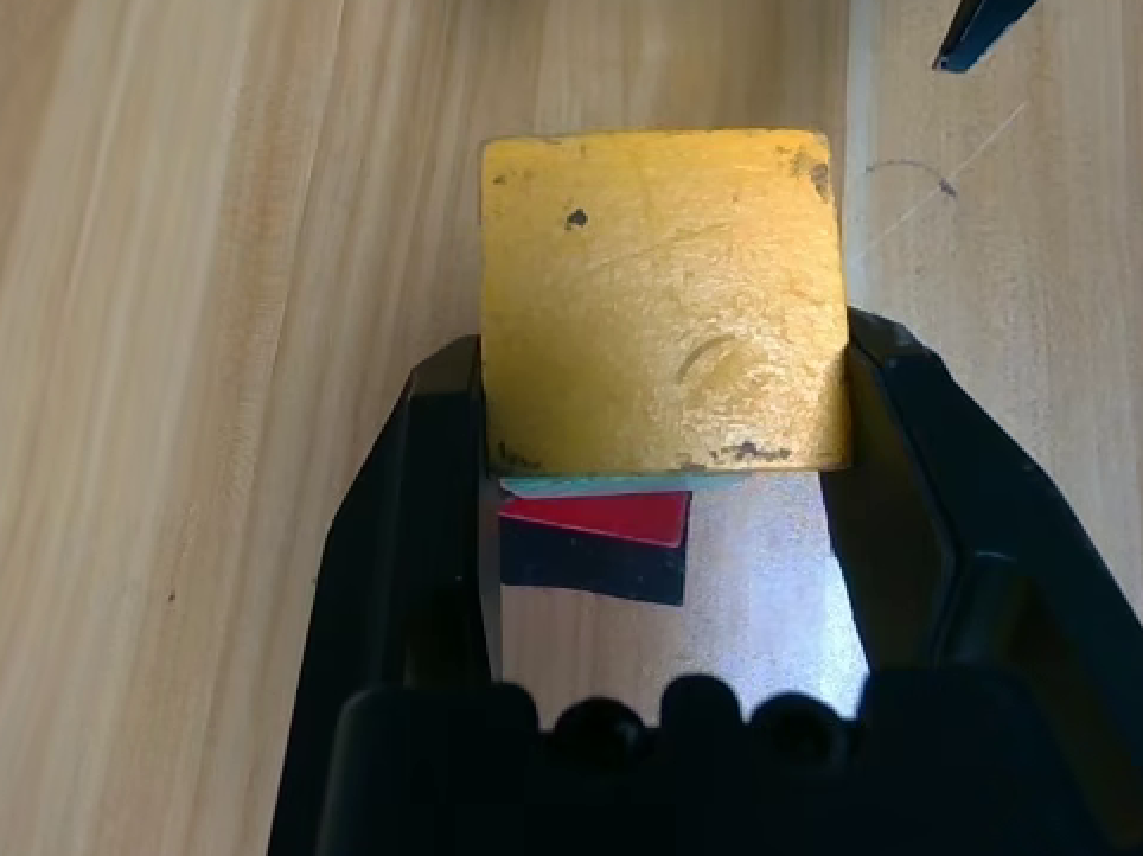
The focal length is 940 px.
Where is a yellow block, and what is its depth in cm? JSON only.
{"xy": [662, 288], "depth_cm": 10.0}
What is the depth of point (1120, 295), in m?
0.222
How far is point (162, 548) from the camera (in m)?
0.228
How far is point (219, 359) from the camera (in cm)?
23.9
